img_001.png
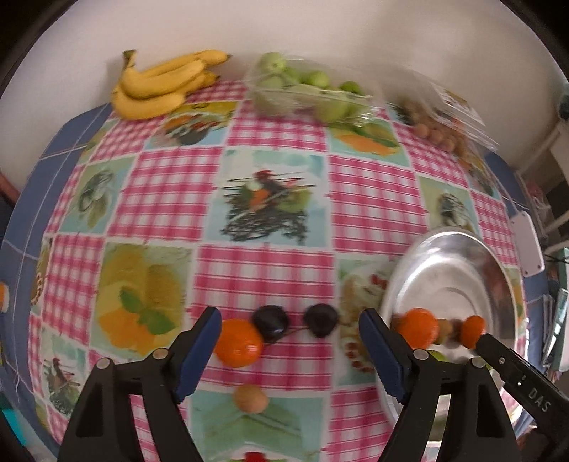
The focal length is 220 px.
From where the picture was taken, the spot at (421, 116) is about 288 mm away.
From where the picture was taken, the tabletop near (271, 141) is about 244 mm away.
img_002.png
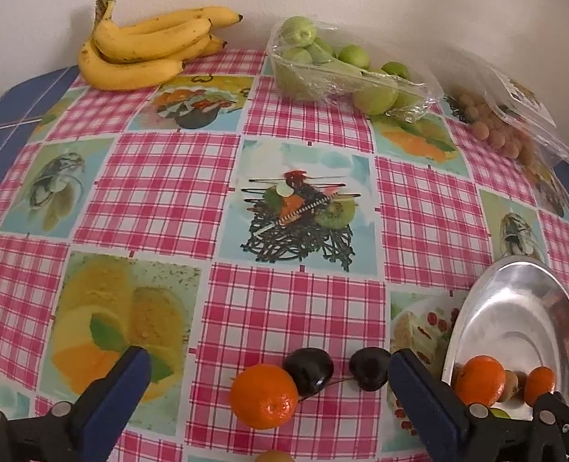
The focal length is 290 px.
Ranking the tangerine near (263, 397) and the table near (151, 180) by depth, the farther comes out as the table.
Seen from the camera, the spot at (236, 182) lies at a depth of 229 mm.
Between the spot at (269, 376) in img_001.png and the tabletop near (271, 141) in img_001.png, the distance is 252 mm.
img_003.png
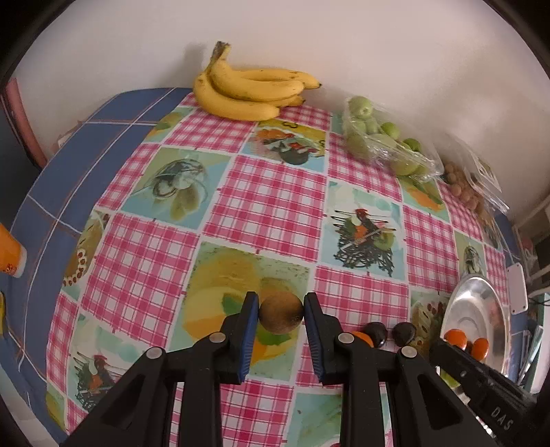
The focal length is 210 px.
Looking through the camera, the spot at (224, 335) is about 75 mm away.
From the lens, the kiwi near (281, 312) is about 111 mm away.
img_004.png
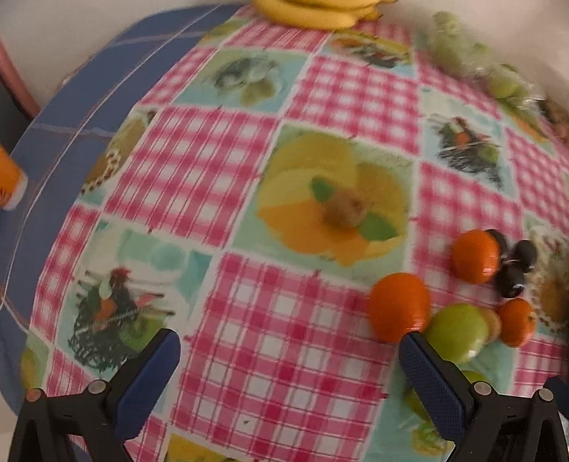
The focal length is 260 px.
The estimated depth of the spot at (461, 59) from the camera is 219 mm.
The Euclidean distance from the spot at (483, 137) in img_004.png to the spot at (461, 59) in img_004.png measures 111 mm.
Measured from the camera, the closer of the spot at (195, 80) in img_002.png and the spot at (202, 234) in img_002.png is the spot at (202, 234) in img_002.png.
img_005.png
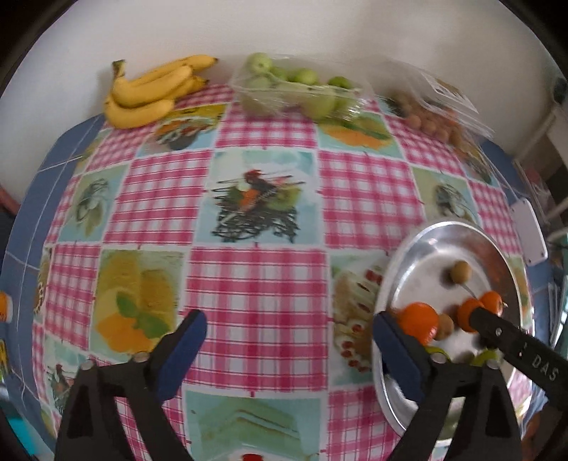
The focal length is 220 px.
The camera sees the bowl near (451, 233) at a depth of 187 mm.
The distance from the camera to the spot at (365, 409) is 145 mm.
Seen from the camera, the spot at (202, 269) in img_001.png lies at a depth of 187 mm.
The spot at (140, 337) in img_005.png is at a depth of 158 mm.
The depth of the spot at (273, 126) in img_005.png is 255 mm.
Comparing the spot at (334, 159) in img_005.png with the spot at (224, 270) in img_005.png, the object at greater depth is the spot at (334, 159) in img_005.png.
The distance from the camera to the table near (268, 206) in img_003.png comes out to 233 mm.
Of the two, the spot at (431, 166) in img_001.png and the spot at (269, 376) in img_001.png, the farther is the spot at (431, 166) in img_001.png.
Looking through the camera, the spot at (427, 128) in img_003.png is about 316 mm away.
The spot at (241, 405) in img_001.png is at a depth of 132 mm.
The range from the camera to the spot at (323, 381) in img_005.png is 156 mm.
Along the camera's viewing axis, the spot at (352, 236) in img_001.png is 211 mm out.
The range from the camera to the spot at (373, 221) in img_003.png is 248 mm.
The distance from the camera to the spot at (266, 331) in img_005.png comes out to 170 mm.
